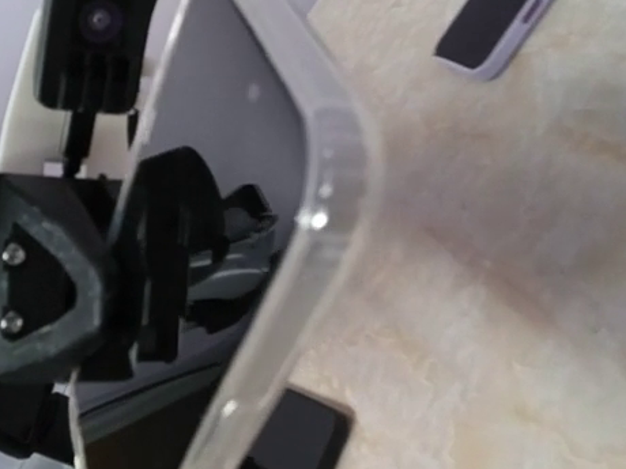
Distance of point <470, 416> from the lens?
12.3 in or so.
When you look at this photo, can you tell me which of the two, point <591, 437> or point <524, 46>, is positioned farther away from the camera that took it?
Probably point <524, 46>.
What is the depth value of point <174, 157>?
Maybe 5.4 in.
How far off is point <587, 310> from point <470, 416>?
The distance is about 2.9 in.
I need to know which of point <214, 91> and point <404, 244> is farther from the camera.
Probably point <404, 244>.
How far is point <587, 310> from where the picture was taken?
Point <587, 310> sits about 11.4 in away.
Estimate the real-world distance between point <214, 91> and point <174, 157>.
It's about 0.9 in.
